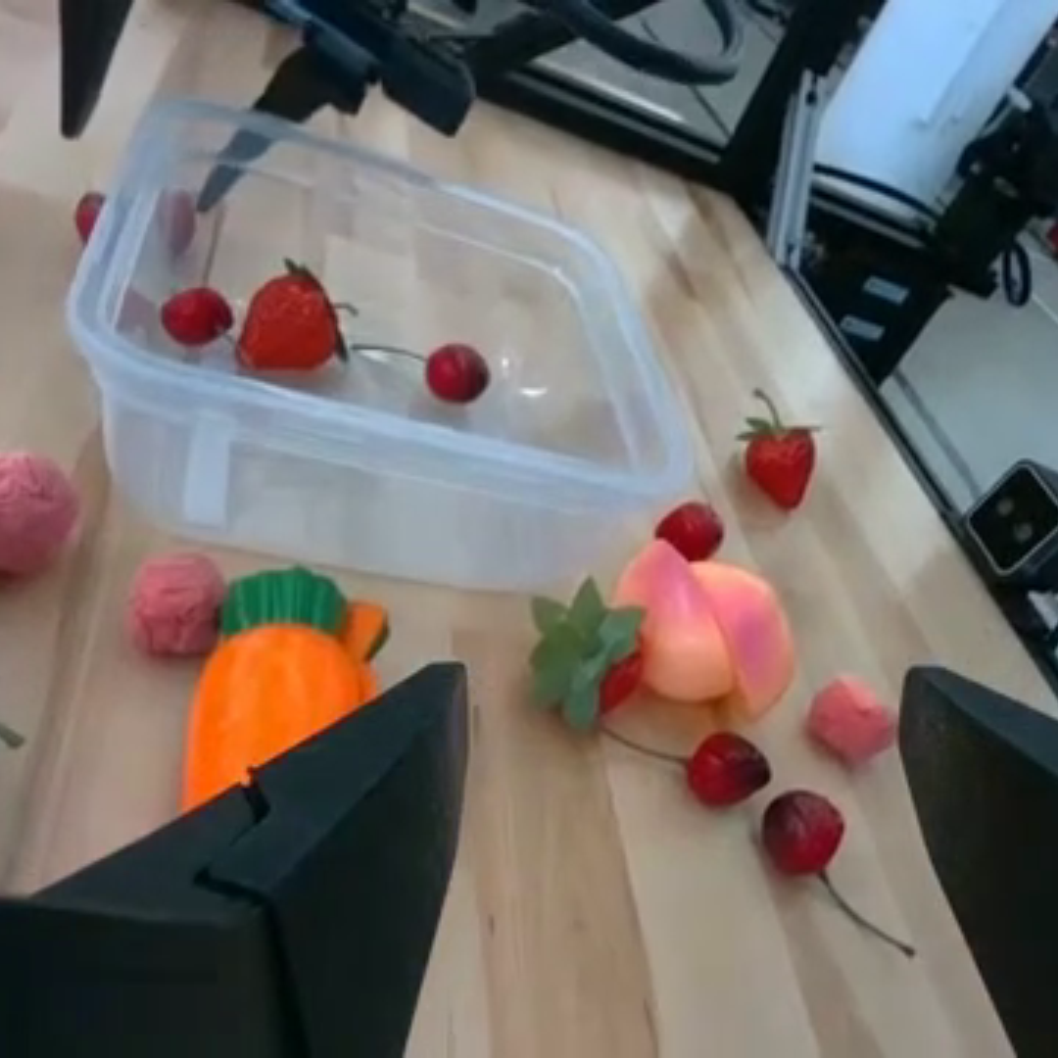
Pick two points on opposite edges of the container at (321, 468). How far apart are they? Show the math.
Real size ≈ 16.4 cm
Opposite edges: (77, 274), (687, 487)
Size in the image = √((687 − 77)² + (487 − 274)²) = 646 px
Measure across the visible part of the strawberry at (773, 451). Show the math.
Real size ≈ 3.8 cm
Opposite edges: (744, 430), (809, 476)
Size in the image = √((809 − 744)² + (476 − 430)²) = 80 px
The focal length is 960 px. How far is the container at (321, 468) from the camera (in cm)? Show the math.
Depth = focal length × real size ÷ size in the image = 960 × 16.4 ÷ 646 = 24.4 cm
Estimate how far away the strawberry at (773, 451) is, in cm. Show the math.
Depth = focal length × real size ÷ size in the image = 960 × 3.8 ÷ 80 = 45.6 cm
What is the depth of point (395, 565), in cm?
27.7
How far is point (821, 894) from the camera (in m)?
0.274
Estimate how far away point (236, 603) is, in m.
0.233
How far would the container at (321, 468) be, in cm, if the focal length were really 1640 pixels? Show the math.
Depth = focal length × real size ÷ size in the image = 1640 × 16.4 ÷ 646 = 41.6 cm
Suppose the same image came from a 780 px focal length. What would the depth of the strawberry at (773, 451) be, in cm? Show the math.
Depth = focal length × real size ÷ size in the image = 780 × 3.8 ÷ 80 = 37.0 cm
